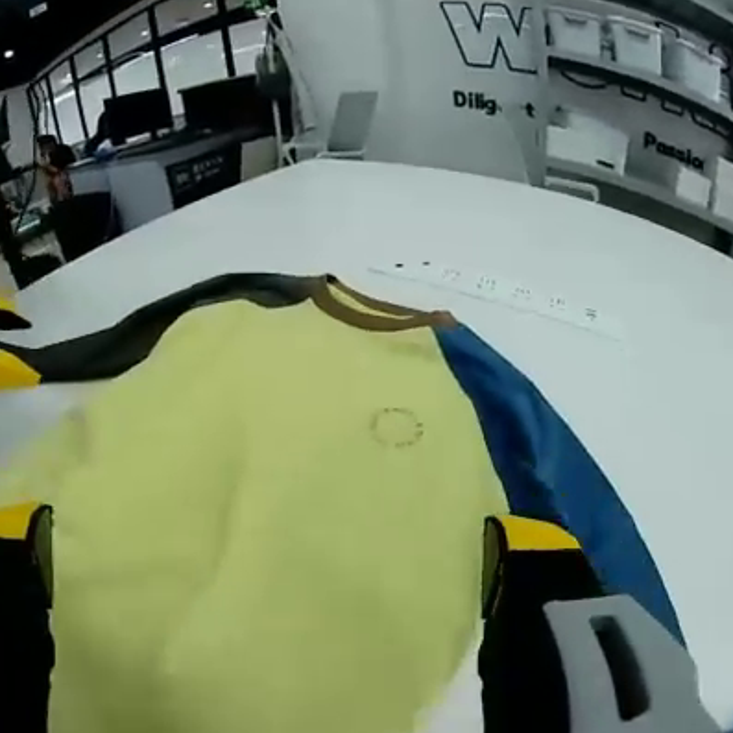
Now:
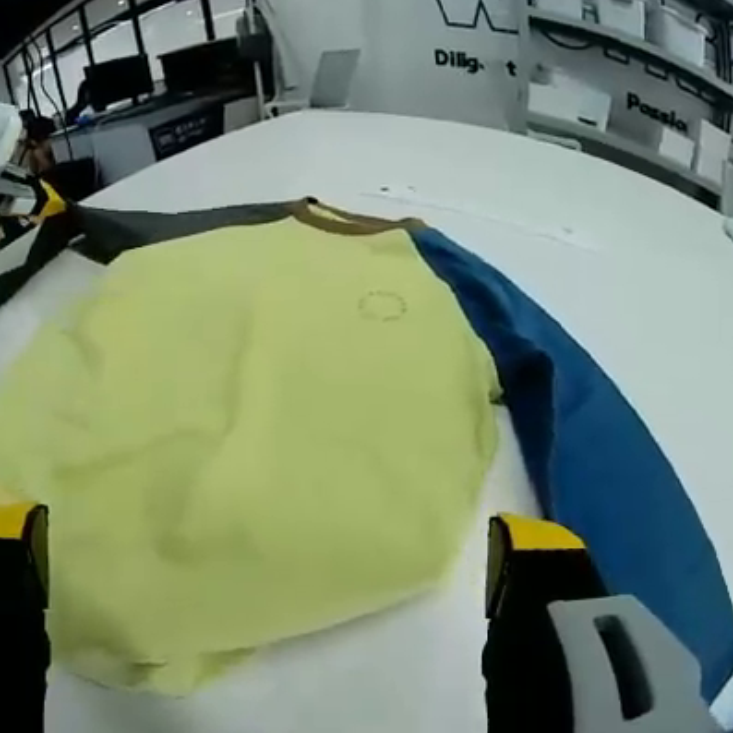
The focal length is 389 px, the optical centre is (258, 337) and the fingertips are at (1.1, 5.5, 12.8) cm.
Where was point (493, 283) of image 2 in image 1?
[522, 401]
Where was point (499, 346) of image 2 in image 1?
[516, 487]
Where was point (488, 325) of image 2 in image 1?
[508, 460]
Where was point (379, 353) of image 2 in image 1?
[387, 492]
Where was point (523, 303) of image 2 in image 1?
[551, 426]
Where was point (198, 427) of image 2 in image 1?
[195, 552]
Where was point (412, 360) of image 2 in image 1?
[422, 503]
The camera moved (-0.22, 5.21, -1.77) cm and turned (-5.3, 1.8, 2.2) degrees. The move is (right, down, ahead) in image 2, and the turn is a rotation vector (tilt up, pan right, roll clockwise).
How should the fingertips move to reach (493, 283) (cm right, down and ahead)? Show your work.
Match in image 1: (522, 401)
Lens distortion: too large to triangulate
Depth: about 25.2 cm
Right of the camera: about 17.6 cm
Down from the camera: about -4.1 cm
From the fingertips = (right, down, depth) - fingertips = (17.6, -4.1, 25.2) - (1.1, 5.5, 12.8) = (16.5, -9.6, 12.4) cm
If I closed now, would that point be between the fingertips? no
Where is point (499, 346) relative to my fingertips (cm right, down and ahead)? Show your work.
Match in image 1: (516, 487)
Lens distortion: too large to triangulate
Depth: about 20.4 cm
Right of the camera: about 14.6 cm
Down from the camera: about 0.5 cm
From the fingertips = (right, down, depth) - fingertips = (14.6, 0.5, 20.4) - (1.1, 5.5, 12.8) = (13.5, -5.0, 7.6) cm
If I closed now, would that point be between the fingertips? no
